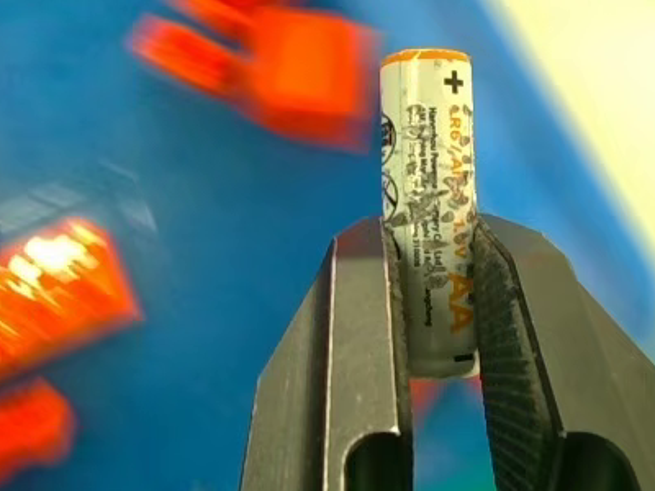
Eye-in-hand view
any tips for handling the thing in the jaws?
Grip gently, don't crush or puncture it.
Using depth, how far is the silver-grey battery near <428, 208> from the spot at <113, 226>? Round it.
Roughly 5 inches
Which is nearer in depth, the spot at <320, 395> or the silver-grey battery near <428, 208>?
The spot at <320, 395>
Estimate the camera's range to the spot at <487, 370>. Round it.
Roughly 3 inches
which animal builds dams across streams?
Beavers build dams across streams.
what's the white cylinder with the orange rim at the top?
an AA battery
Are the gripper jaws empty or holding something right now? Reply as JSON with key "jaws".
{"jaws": "holding something"}
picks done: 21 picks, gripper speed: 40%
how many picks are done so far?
21 picks are done so far.
